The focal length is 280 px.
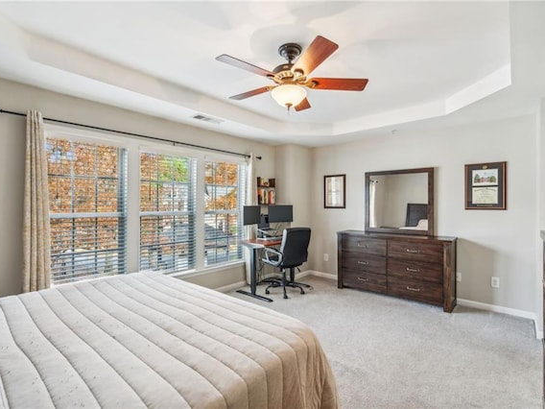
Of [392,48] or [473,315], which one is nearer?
[392,48]

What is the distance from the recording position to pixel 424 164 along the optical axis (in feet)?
13.7

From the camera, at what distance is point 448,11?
1.88m

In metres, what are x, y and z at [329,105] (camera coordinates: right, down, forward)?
(0.73, -1.28, 3.66)

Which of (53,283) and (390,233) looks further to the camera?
(390,233)

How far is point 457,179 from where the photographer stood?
393cm

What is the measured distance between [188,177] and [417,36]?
10.2 ft

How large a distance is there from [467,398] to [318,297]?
2258 mm

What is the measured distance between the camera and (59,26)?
2034 mm

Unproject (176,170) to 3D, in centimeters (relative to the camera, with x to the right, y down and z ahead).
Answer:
(-132, -47, 387)

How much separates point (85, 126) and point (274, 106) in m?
2.16

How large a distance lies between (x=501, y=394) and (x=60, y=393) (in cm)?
267

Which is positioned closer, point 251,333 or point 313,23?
point 251,333

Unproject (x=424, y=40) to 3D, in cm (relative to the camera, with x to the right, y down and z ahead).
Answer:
(119, -128, 223)

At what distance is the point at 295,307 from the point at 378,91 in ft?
9.24

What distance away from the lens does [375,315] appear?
3451 millimetres

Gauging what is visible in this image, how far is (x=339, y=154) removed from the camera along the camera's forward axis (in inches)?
201

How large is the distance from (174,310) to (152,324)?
0.18 meters

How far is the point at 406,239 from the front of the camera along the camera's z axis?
392 cm

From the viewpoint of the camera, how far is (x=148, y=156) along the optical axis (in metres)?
3.58

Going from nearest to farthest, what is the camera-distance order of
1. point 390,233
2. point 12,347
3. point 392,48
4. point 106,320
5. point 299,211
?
point 12,347
point 106,320
point 392,48
point 390,233
point 299,211

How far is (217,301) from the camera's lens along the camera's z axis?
1843mm

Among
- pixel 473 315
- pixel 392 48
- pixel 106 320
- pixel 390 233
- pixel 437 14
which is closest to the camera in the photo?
pixel 106 320
